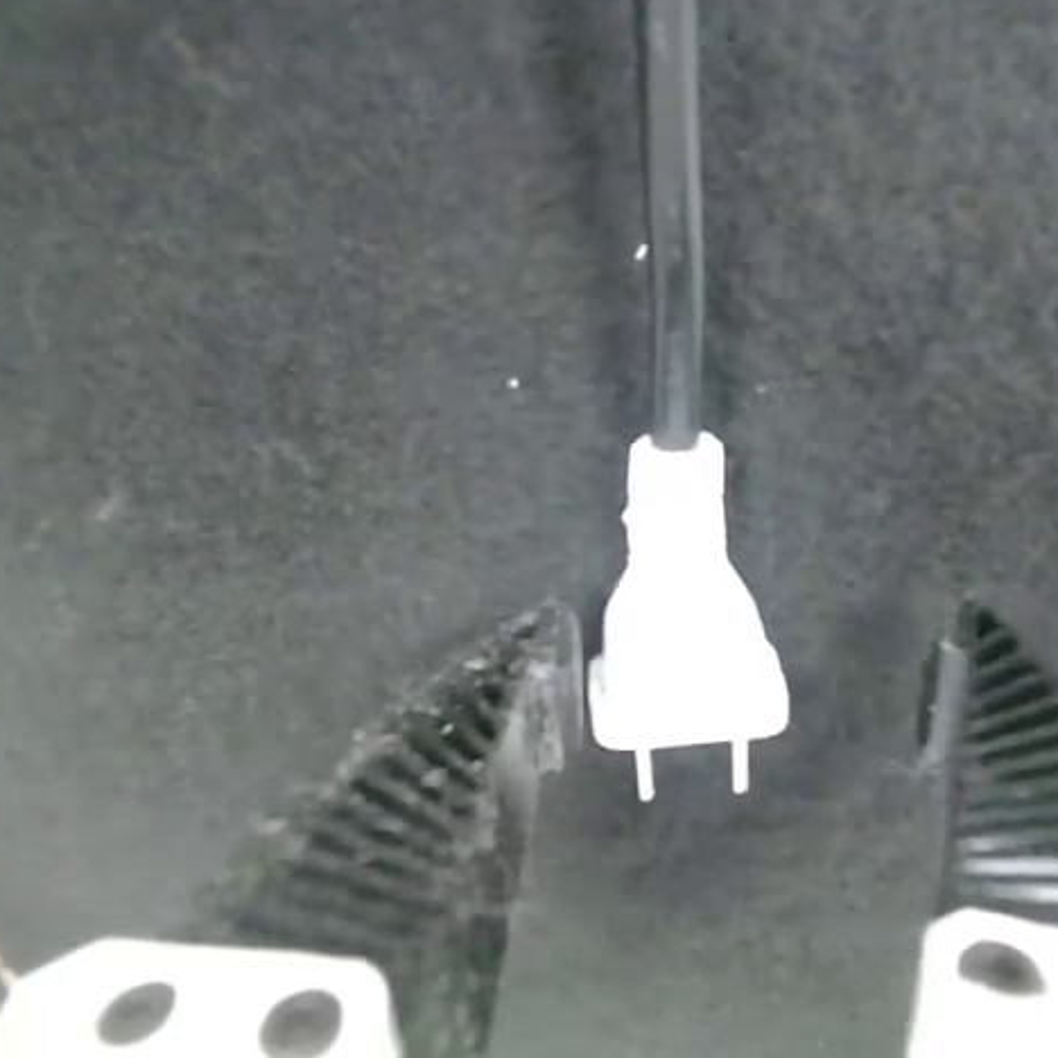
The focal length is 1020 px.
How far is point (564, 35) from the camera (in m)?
0.100
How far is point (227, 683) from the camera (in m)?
0.131
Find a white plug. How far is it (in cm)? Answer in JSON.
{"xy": [688, 668], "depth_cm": 12.2}
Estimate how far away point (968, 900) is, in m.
0.082
